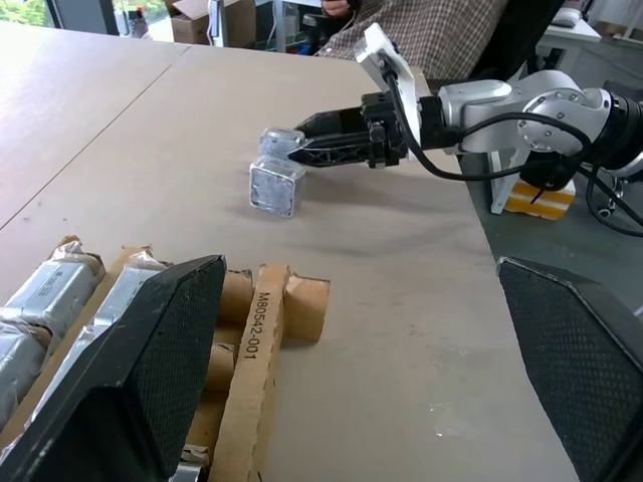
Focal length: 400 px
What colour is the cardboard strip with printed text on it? The cardboard strip is brown.
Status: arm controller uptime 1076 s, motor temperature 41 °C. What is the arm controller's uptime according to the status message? 1076 s
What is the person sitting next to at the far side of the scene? The table
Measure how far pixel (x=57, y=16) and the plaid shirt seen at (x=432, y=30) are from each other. roughly 1036 millimetres
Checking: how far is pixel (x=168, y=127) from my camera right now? roughly 421 millimetres
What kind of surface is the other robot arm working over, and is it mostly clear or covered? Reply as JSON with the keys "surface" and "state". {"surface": "tabletop", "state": "mostly clear"}
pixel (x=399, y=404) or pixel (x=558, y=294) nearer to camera pixel (x=558, y=294)
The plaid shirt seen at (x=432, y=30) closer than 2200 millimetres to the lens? yes
